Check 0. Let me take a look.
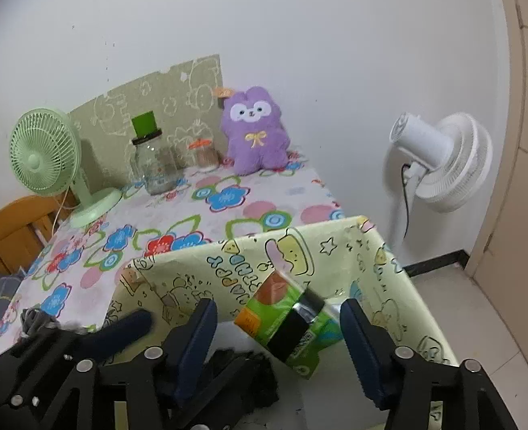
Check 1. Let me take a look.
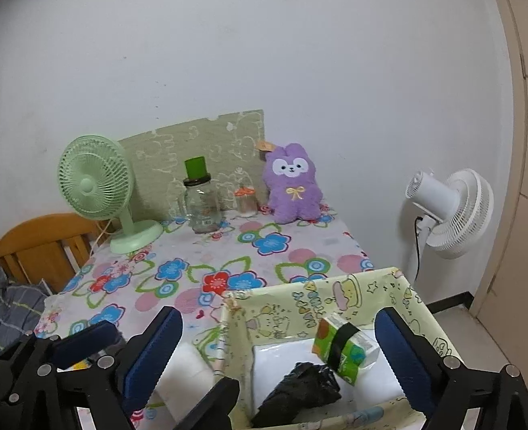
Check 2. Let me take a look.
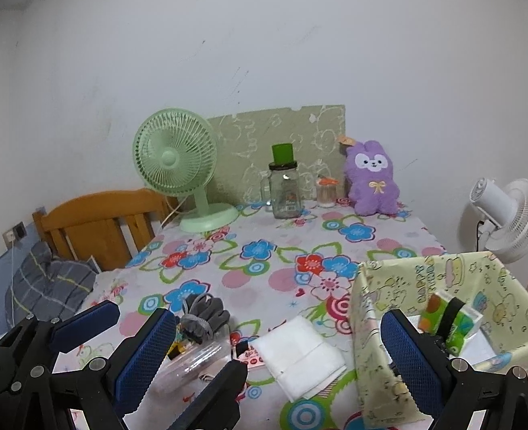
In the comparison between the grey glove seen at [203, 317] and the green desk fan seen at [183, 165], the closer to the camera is the grey glove.
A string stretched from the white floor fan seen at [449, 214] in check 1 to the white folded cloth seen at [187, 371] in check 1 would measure 74 centimetres.
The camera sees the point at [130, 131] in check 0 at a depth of 60 centimetres.
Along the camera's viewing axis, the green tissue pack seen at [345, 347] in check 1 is 21 centimetres out.
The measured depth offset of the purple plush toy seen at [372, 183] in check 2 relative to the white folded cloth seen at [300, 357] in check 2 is 36 centimetres.
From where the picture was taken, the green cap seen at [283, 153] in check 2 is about 60 centimetres away.
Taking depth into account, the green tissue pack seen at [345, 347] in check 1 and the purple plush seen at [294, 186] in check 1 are 45 centimetres apart.
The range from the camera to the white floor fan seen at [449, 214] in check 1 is 58 centimetres.
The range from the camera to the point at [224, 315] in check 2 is 28 centimetres.
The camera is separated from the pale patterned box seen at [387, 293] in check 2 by 26 centimetres.
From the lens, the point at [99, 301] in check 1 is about 41 centimetres away.
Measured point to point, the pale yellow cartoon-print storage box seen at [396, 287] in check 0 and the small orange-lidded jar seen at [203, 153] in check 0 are 53 centimetres apart.
